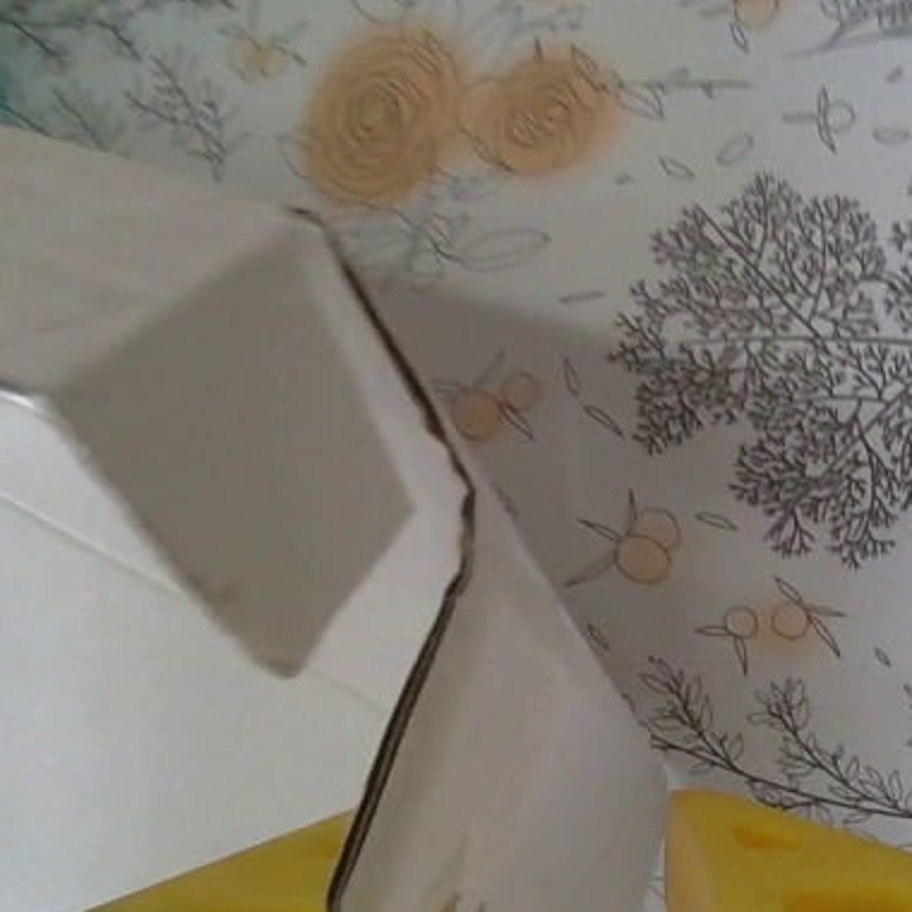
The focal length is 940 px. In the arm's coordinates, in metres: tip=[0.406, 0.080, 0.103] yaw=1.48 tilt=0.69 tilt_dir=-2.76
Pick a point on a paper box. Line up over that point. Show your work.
Paper box: at (30, 771)
Spot straight below the gripper: (715, 743)
Gap right in the image ≈ -0.173 m
Gap up in the image ≈ -0.012 m
Image right, in the arm's axes = (cos(yaw), sin(yaw)) = (cos(1.48), sin(1.48)) = (0.091, 0.996)
Image up, in the arm's axes = (-sin(yaw), cos(yaw)) = (-0.996, 0.091)
Move = gap right * image right + gap up * image up = -0.173 * (0.091, 0.996) + (-0.012) * (-0.996, 0.091) = (-0.004, -0.173) m
New position = tip + move = (0.406, 0.080) + (-0.004, -0.173) = (0.402, -0.093) m
Length of the move = sqrt((-0.004)^2 + (-0.173)^2) = 0.173 m
Lined up to begin with (within 0.02 m)? 0.173 >= 0.02, so no
